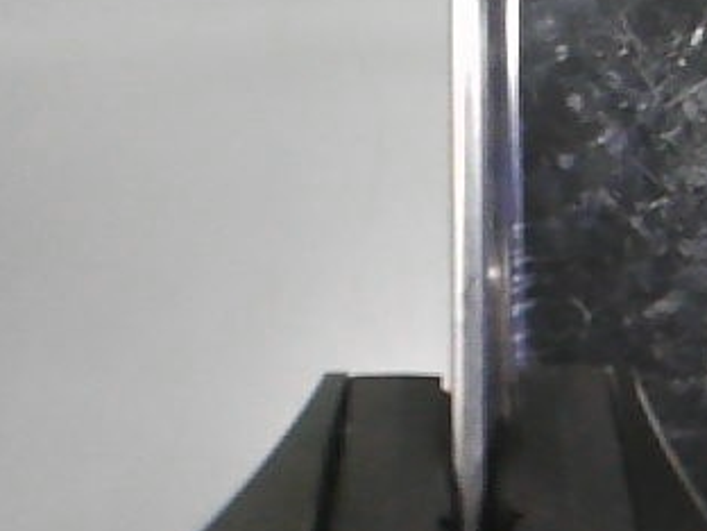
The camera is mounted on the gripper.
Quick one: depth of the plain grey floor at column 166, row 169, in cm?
Roughly 139.4 centimetres.
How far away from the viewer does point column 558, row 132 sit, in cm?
The camera is 14.8 centimetres from point column 558, row 132.
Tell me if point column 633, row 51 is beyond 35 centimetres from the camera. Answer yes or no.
no
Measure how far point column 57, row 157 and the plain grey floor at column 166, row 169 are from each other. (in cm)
I'd say 13.3 centimetres.
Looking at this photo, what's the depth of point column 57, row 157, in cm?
About 140.4 centimetres from the camera.
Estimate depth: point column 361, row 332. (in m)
Close to 1.434 metres.
